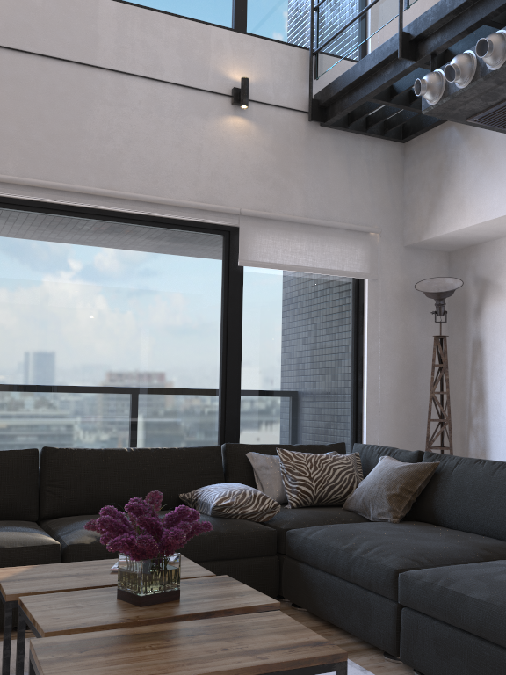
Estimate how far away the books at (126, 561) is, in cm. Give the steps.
Opposite edges: (111, 566), (180, 564)
True size ≈ 24.2 cm
Size in pixels = √((180 - 111)² + (566 - 564)²) = 69 px
Focal length ≈ 780 px
Depth = focal length × true size / size in pixels = 780 × 24.2 / 69 = 273.6 cm
